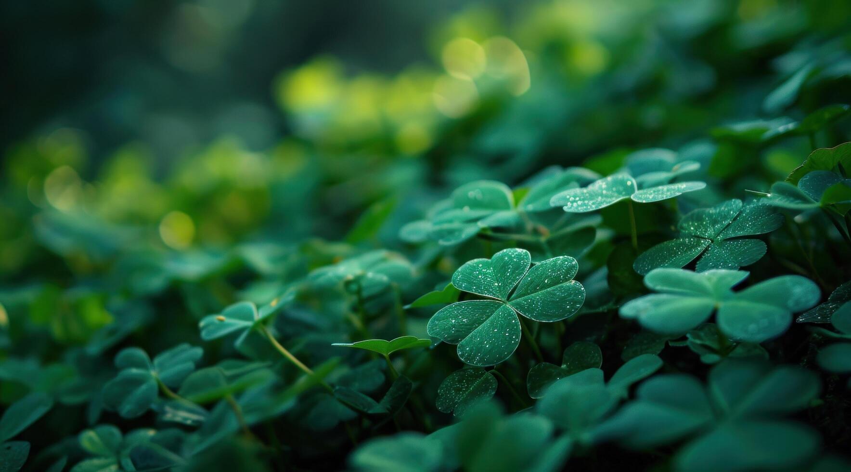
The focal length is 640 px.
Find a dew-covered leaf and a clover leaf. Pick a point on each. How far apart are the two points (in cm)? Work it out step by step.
Dew-covered leaf: pixel (465, 390), depth ≈ 12.6 cm
Clover leaf: pixel (722, 417), depth ≈ 9.5 cm
Offset in the image plane ≈ 3.7 cm
Depth offset = 12.6 - 9.5 = 3.1 cm
Distance = √(offset in the image plane² + depth offset²) = √(3.7² + 3.1²) = 4.8 cm
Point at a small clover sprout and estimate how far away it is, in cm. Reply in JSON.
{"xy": [506, 303], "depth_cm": 12.8}
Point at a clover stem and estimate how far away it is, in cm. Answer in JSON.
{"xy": [293, 358], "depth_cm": 13.7}
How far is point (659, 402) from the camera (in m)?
0.098
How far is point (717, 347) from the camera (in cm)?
11.6
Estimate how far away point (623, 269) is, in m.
0.138
